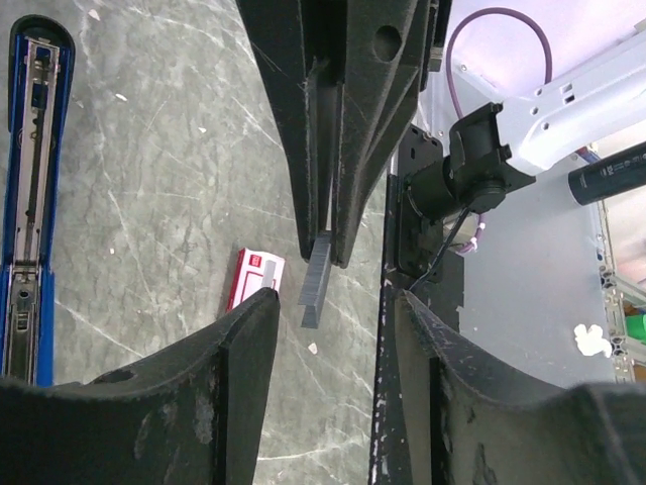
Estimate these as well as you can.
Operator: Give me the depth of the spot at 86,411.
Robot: Roughly 45 mm.
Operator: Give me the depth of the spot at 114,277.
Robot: Roughly 322 mm.
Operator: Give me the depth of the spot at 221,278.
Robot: Roughly 365 mm.
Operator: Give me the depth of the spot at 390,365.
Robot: Roughly 433 mm.
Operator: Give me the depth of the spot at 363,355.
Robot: Roughly 421 mm.
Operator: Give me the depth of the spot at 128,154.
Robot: Roughly 354 mm.
